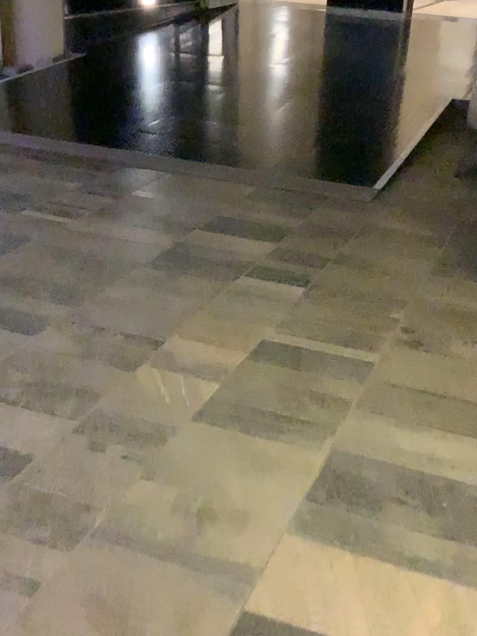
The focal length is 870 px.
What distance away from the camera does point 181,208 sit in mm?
4854

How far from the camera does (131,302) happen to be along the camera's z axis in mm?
3579

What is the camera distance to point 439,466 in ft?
8.51

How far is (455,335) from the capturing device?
348cm

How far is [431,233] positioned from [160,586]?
3006 mm

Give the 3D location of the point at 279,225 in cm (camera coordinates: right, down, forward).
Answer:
(22, -49, 464)

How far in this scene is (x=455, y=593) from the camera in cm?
208

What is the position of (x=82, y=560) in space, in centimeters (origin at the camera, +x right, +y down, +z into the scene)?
(-38, 59, 212)

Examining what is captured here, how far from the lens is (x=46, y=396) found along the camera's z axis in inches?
112

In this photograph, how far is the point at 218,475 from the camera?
2.50 metres

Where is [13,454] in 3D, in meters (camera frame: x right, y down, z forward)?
(-0.65, 0.40, 2.53)

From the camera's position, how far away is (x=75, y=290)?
12.0 feet

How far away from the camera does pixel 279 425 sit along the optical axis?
276 cm

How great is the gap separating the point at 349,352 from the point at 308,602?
140cm
